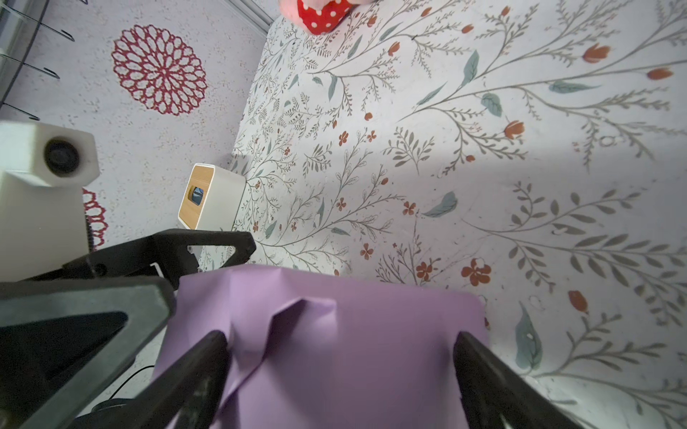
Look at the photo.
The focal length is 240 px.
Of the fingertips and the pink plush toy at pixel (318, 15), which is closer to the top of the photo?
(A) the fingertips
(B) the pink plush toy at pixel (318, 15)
B
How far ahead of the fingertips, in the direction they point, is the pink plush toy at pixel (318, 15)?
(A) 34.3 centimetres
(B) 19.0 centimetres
A
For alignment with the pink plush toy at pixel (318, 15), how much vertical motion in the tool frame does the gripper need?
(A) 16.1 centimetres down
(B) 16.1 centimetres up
B
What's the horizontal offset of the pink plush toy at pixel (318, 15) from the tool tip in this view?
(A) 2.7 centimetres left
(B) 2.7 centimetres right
A
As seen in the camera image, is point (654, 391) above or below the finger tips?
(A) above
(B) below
B
